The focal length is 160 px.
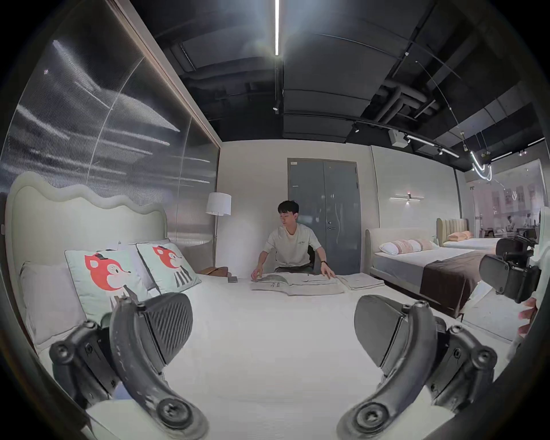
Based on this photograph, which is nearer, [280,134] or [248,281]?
[248,281]

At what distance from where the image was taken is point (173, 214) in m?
1.671

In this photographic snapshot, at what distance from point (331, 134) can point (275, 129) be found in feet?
3.781

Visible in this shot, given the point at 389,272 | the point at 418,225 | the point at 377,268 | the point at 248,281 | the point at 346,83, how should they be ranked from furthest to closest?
1. the point at 418,225
2. the point at 377,268
3. the point at 389,272
4. the point at 346,83
5. the point at 248,281

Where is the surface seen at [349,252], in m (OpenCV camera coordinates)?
(1.416, 0.625, 2.898)

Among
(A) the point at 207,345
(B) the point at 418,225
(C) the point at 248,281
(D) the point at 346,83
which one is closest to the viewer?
(A) the point at 207,345

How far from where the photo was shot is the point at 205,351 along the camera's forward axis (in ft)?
1.329

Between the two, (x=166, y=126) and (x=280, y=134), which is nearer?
(x=166, y=126)

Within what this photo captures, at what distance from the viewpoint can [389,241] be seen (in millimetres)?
2623

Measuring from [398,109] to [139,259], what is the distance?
4608 millimetres

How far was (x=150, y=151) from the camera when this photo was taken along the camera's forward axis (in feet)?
3.941

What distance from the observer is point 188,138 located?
6.247 ft

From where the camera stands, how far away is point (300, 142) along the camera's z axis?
10.061 ft

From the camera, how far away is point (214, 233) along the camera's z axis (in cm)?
286.7

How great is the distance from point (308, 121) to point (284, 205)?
6.232 ft

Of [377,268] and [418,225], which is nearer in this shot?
[377,268]

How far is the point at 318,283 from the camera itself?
113.1cm

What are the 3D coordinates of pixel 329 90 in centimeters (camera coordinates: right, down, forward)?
(73.9, -176.4, 167.5)

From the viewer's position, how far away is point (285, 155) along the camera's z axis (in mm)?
3052

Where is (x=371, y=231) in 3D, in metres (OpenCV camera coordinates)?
(1.798, 0.221, 2.708)

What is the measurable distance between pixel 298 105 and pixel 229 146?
5.503 ft

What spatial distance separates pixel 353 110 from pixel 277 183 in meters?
1.879

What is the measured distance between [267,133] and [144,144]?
252.1cm
